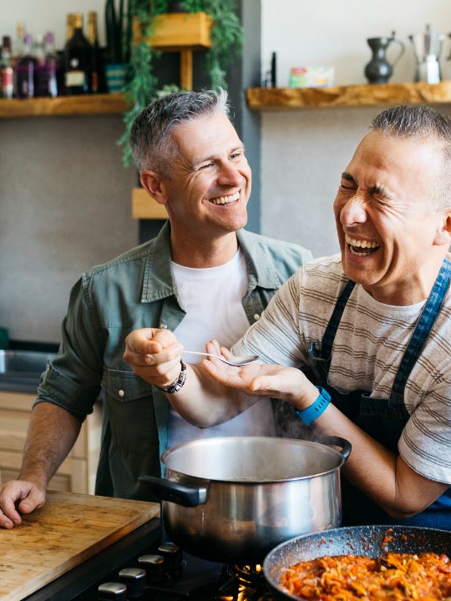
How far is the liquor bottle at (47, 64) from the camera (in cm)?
379.7
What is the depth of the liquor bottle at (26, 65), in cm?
382.8
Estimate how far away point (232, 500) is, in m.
1.208
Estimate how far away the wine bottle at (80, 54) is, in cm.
375.8
